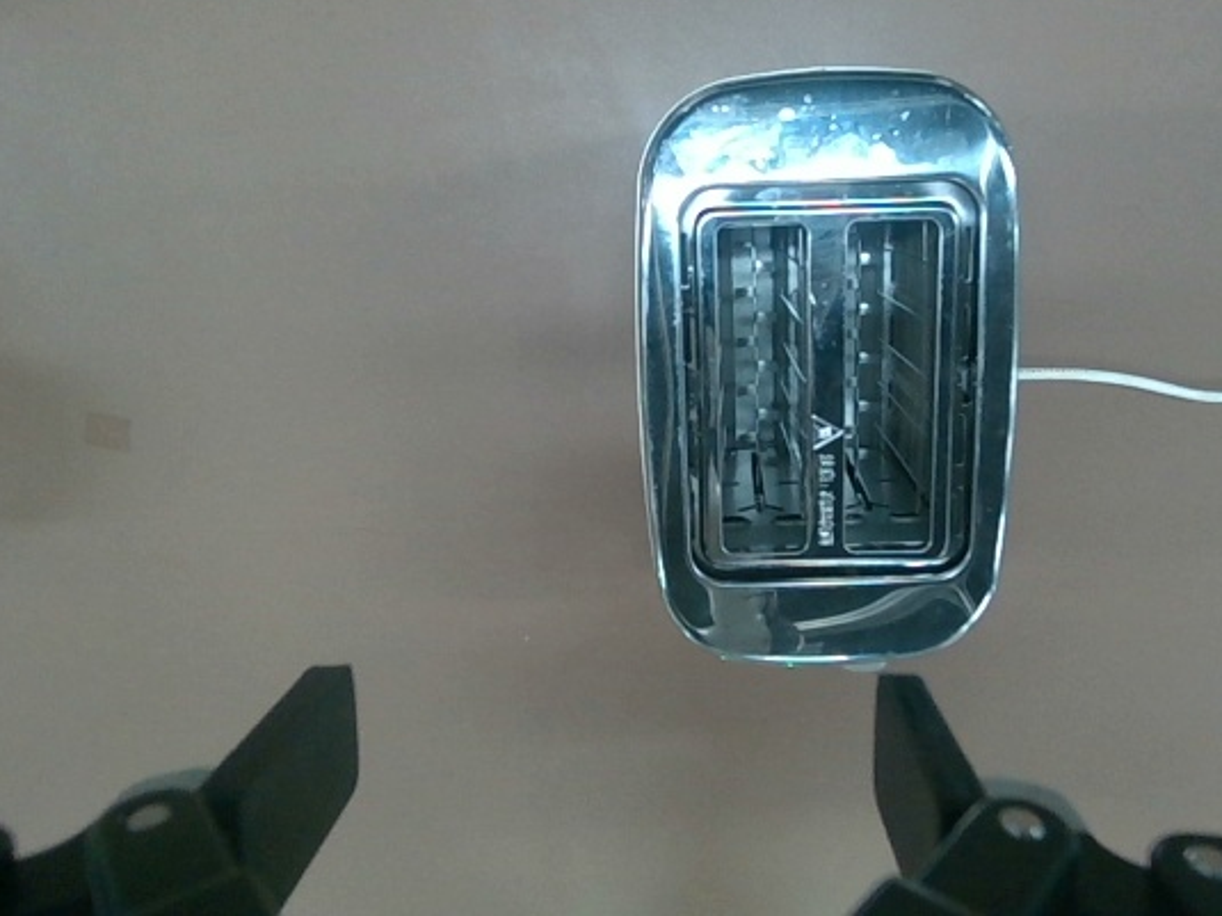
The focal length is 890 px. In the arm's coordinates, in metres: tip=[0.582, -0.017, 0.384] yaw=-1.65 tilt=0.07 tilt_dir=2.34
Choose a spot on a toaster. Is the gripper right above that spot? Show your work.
Toaster: at (825, 357)
Where the gripper would land: (675, 428)
Gap right in the picture ≈ 0.062 m
Gap up in the picture ≈ 0.029 m
Picture right, in the arm's axes = (cos(yaw), sin(yaw)) = (cos(-1.65), sin(-1.65)) = (-0.079, -0.997)
Picture up, in the arm's axes = (-sin(yaw), cos(yaw)) = (0.997, -0.079)
Move = gap right · picture right + gap up · picture up = 0.062 · (-0.079, -0.997) + 0.029 · (0.997, -0.079) = (0.024, -0.064) m
New position = tip + move = (0.582, -0.017) + (0.024, -0.064) = (0.606, -0.081) m
Distance to move = √(0.024² + (-0.064)²) = 0.068 m
Lined up (within 0.02 m)? 0.068 ≥ 0.02, so no
